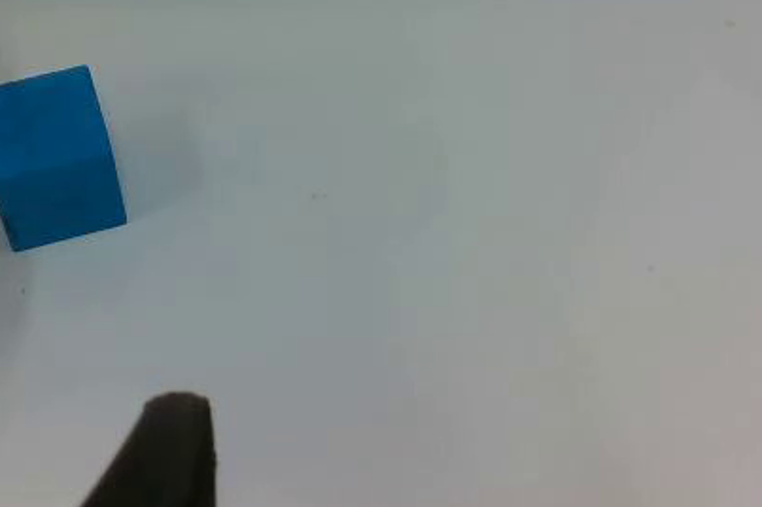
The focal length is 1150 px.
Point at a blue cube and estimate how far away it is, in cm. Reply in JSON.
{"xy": [46, 148], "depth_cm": 44.5}
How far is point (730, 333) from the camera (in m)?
0.438
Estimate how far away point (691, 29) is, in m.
0.544
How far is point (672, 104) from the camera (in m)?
0.514
